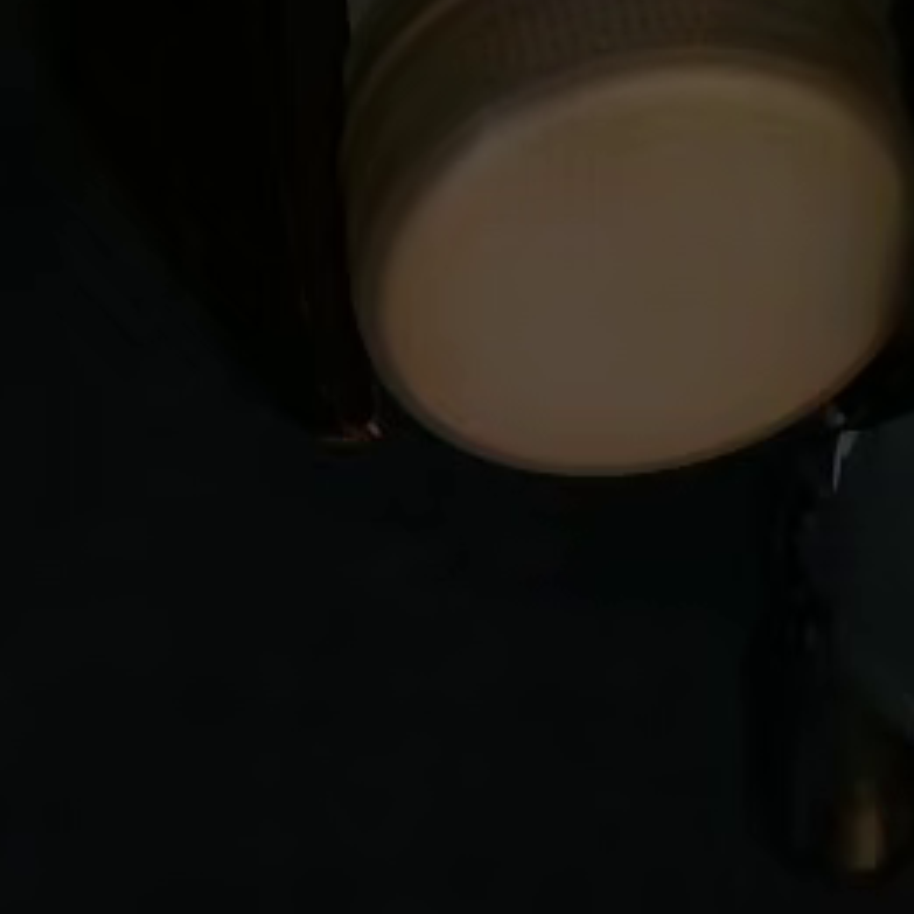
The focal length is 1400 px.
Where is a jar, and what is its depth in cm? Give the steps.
Location: (635, 187)
Opposite edges: (351, 92), (894, 92)
Size in pixels = 894 - 351 = 543 px
Real size ~ 3.0 cm
Depth = focal length * real size / size in pixels = 1400 * 3.0 / 543 = 7.7 cm
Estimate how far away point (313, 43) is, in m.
0.072
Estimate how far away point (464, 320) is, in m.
0.080
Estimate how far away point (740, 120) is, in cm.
7.1
